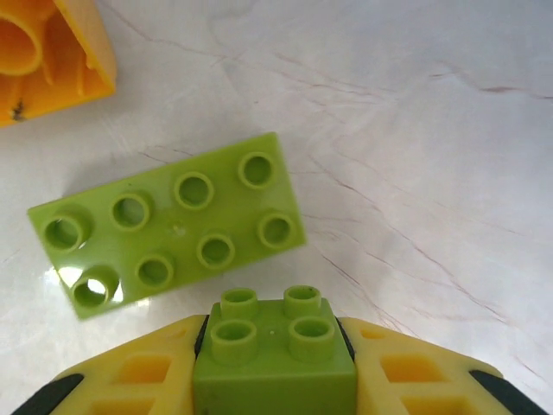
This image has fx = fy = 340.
1. Shove the longer green lego seen at 156,231 away from the orange lego seen at 58,65: does it go left or right in this picture?
Right
2. Approaching the longer green lego seen at 156,231 to sweep it over to the orange lego seen at 58,65: come at it from the left or right, in camera terms?
Right
